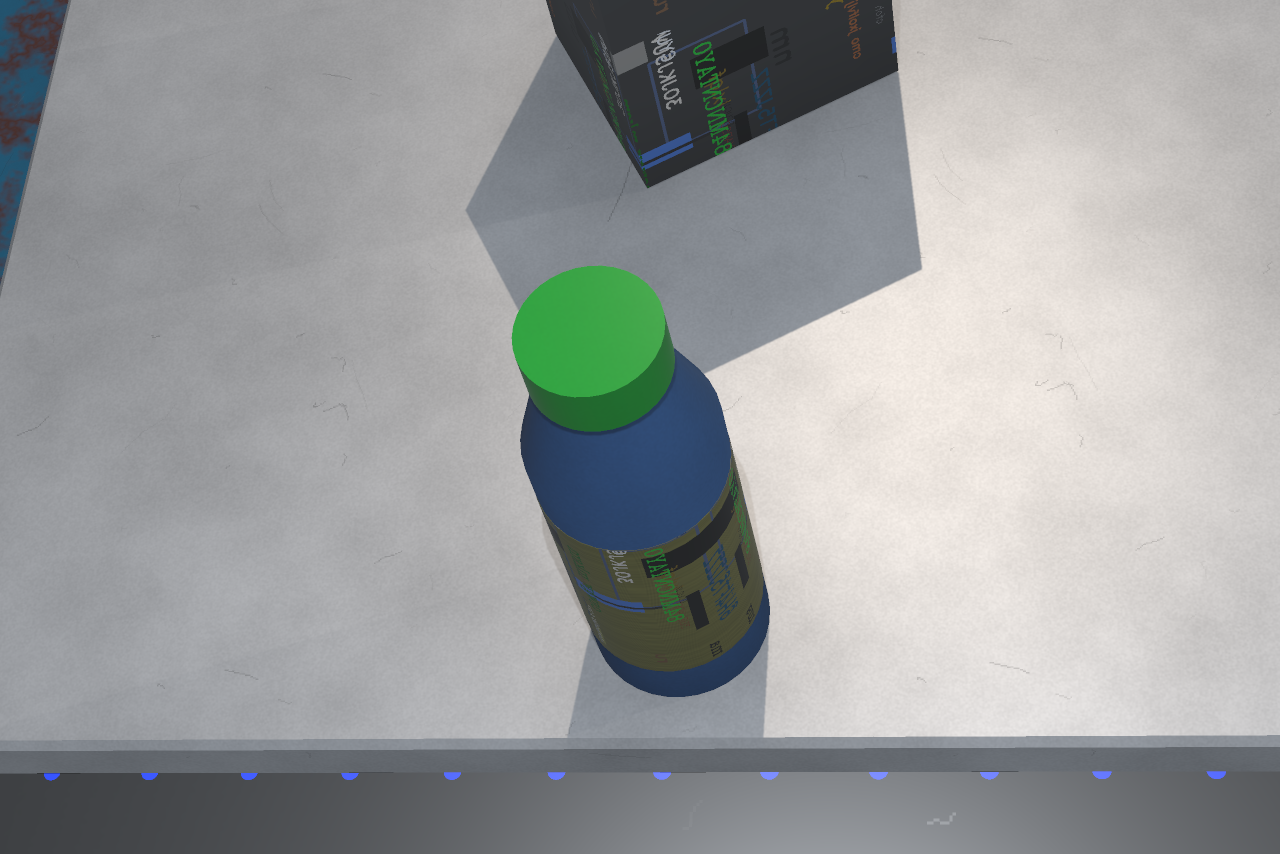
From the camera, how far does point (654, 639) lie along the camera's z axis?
50.8 centimetres

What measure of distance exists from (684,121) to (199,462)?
0.15 metres

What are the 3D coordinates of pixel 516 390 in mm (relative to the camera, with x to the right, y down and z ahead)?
(-32, -9, 586)

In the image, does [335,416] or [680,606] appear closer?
[680,606]

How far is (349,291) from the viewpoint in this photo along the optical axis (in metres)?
0.61

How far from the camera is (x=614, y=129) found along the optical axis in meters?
0.62

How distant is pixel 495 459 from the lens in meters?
0.58

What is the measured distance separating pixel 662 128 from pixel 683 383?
0.513 ft

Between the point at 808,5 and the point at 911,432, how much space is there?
11.3 cm

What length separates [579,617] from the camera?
0.55 meters

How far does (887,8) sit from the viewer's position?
1.951 ft

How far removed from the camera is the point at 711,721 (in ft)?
1.74

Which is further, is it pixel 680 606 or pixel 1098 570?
pixel 1098 570

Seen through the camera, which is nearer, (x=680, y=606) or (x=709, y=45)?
(x=680, y=606)

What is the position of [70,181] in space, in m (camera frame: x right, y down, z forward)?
(-0.161, -0.070, 0.645)

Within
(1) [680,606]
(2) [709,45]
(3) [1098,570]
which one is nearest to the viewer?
(1) [680,606]

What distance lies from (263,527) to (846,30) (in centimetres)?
19.8

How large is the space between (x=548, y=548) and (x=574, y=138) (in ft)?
0.41

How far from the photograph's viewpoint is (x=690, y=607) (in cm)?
49.7

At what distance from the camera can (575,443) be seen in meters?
0.45

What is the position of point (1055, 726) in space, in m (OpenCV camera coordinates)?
(0.094, 0.068, 0.517)

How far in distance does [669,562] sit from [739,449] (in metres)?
0.09

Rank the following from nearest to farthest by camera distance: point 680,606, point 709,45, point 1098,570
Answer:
point 680,606, point 1098,570, point 709,45
